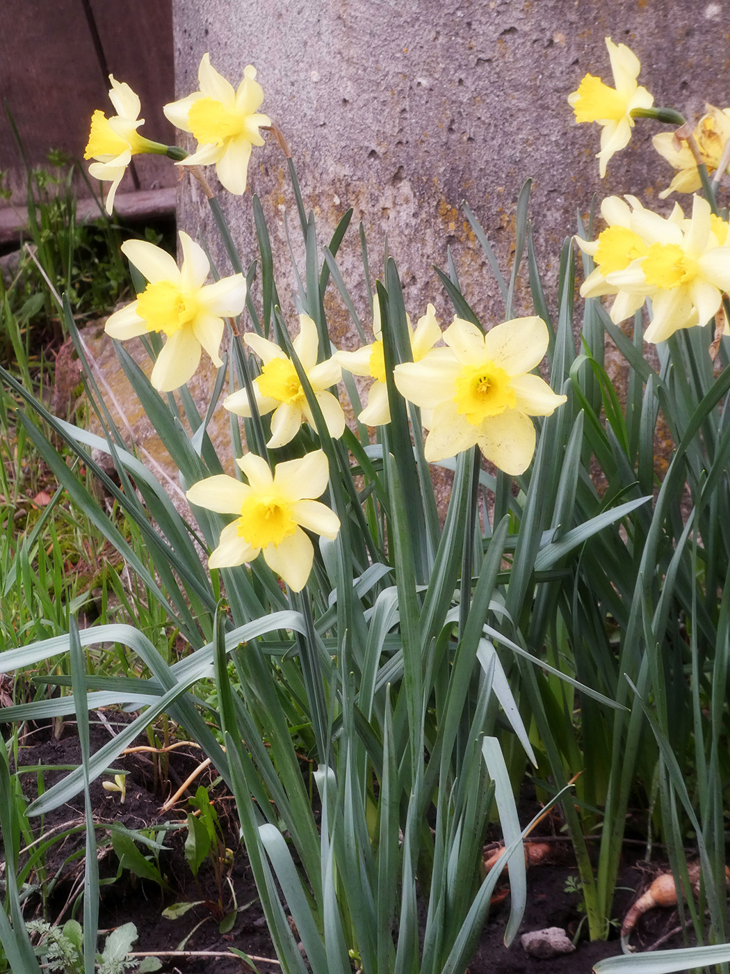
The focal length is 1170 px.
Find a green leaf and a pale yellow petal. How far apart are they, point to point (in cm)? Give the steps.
Green leaf: at (197, 842), depth ≈ 71.6 cm
Pale yellow petal: at (508, 441), depth ≈ 48.5 cm
Offset in the image plane ≈ 28.6 cm
Depth offset = 71.6 - 48.5 = 23.1 cm
Straight-line distance = sqrt(offset in the image plane^2 + depth offset^2) = sqrt(28.6^2 + 23.1^2) = 36.8 cm
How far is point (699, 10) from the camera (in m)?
0.96
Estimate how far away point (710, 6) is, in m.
0.96
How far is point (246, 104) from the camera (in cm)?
61.8
